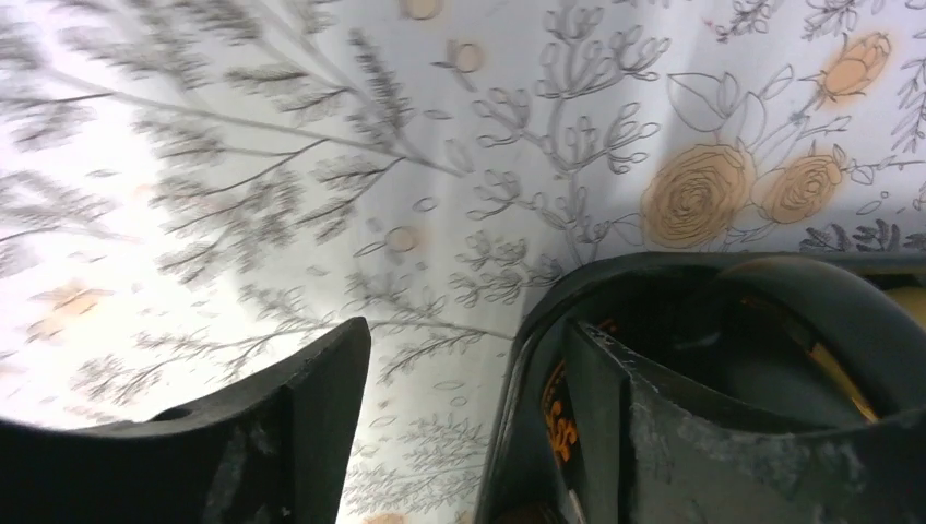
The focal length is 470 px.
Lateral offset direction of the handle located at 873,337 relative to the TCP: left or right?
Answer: Right.
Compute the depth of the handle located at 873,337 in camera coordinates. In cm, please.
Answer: About 8.8 cm.
